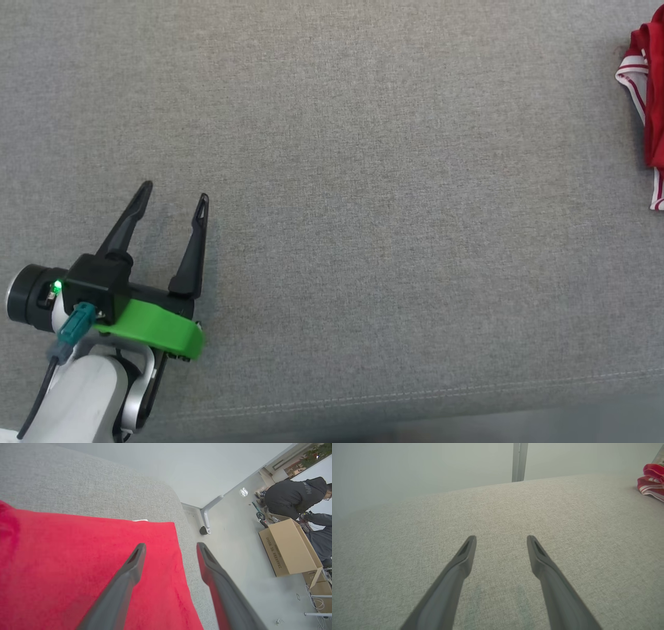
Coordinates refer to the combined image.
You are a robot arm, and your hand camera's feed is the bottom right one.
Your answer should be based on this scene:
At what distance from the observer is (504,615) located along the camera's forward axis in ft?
0.41

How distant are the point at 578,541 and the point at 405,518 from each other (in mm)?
306

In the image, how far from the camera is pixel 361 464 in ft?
1.48

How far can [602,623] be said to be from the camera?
0.390 ft

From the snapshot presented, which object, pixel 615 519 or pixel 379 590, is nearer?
pixel 379 590

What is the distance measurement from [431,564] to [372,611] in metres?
0.07

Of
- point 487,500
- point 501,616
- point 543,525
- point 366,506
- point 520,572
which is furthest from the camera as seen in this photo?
point 366,506

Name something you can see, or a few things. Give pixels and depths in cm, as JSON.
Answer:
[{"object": "pale plain wall", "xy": [409, 463], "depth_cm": 50.0}, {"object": "metal post", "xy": [519, 460], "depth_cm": 62.4}]

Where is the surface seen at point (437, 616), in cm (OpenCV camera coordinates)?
(-2.7, 3.7, 5.4)

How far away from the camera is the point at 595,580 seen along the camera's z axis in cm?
14.7

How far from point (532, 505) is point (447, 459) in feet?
1.54

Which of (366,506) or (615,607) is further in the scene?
(366,506)

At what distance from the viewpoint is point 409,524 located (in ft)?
0.74

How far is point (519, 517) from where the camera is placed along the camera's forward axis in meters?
0.23

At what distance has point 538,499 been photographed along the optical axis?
275mm

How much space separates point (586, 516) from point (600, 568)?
0.11m

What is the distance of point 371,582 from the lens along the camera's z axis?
0.15m

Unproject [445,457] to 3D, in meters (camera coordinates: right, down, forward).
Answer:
(-0.220, -0.314, 0.525)
